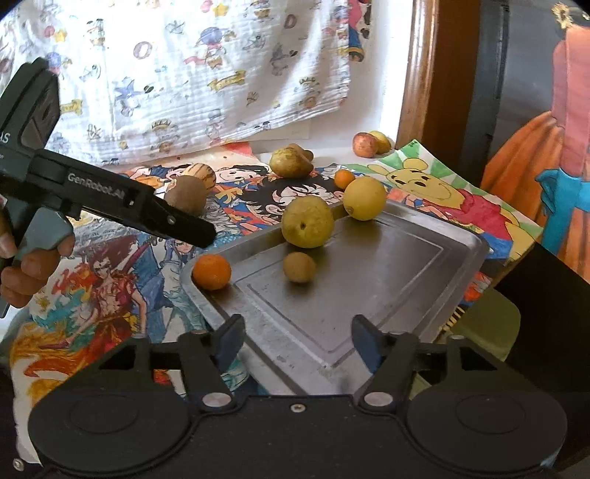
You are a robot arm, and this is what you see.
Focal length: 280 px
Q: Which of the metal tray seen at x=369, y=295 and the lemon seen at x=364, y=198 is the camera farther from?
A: The lemon.
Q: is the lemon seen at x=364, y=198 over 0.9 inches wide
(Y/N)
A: Y.
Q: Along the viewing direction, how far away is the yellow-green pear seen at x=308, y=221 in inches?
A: 10.0 inches.
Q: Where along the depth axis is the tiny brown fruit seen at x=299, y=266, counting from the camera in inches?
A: 9.1 inches.
